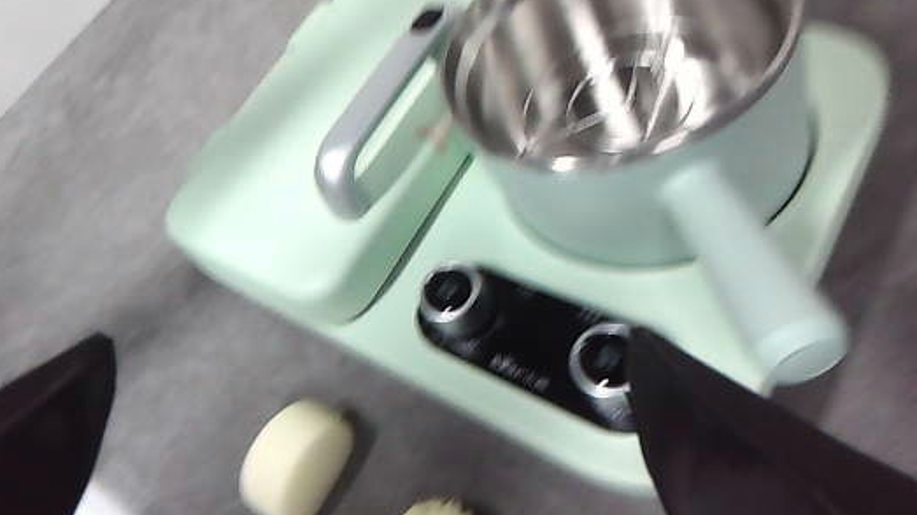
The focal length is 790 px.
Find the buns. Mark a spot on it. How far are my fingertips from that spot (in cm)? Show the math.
Where the fingertips would meet: pixel (376, 357), depth ≈ 12.3 cm
Buns: pixel (297, 461), depth ≈ 41.0 cm
Forward = object depth − fingertip depth = 41.0 − 12.3 = 28.7 cm
Right of the fingertips ≈ -3.9 cm
Down from the fingertips ≈ 12.3 cm
Straight-line distance = √(forward² + right² + down²) = √(28.7² + (-3.9)² + 12.3²) = 31.5 cm
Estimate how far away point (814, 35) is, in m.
0.403
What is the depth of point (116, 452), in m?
0.515
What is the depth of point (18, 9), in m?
1.513
